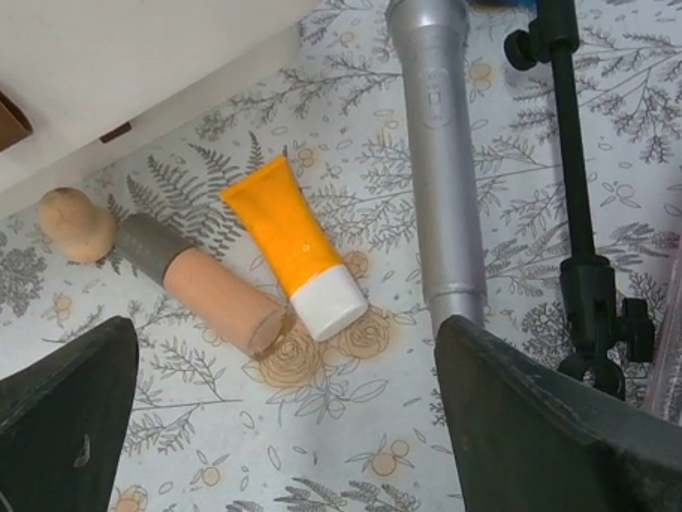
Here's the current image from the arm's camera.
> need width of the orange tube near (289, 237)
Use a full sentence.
The physical width of the orange tube near (289, 237) comes out to 35 millimetres.
